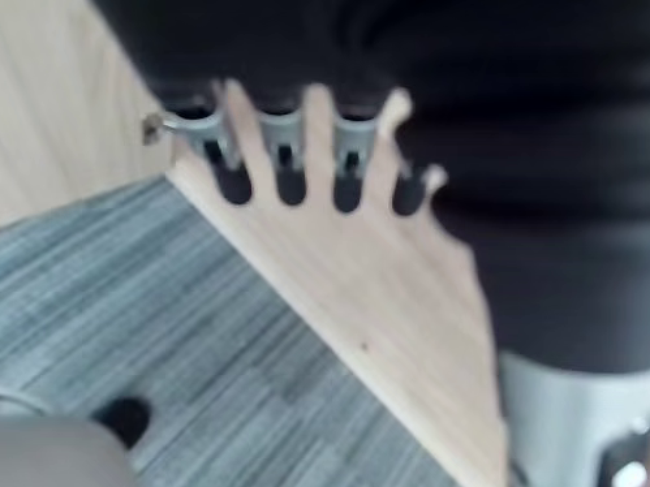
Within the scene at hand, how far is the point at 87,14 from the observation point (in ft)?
1.043

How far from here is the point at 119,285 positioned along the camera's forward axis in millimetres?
572

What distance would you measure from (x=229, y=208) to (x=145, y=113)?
183 mm

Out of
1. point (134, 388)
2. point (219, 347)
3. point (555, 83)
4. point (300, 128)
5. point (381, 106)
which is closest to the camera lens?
point (555, 83)

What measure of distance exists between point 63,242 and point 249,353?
0.991 feet

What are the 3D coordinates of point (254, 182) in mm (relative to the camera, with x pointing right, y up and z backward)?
(-110, 95, -634)

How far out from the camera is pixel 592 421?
0.040m

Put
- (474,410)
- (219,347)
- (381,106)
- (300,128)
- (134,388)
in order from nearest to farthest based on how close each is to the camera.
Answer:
(381,106)
(300,128)
(134,388)
(219,347)
(474,410)

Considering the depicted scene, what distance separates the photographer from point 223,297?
0.622 meters

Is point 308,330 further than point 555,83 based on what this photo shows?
Yes

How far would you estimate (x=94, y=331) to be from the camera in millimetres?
541

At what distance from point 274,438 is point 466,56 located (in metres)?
0.627

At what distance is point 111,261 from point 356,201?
1.758 feet

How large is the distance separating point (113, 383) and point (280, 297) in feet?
0.874

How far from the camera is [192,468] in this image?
52.6cm

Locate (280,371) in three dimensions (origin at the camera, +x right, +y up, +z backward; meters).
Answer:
(-0.072, -0.205, -0.616)

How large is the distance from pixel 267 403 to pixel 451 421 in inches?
12.13

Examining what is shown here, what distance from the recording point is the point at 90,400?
51.2 cm

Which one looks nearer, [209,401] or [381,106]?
[381,106]

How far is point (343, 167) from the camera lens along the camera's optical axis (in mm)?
133

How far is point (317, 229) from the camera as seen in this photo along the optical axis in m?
0.649

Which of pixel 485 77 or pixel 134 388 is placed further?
pixel 134 388

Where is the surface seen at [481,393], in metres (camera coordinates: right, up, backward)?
(0.278, -0.267, -0.664)
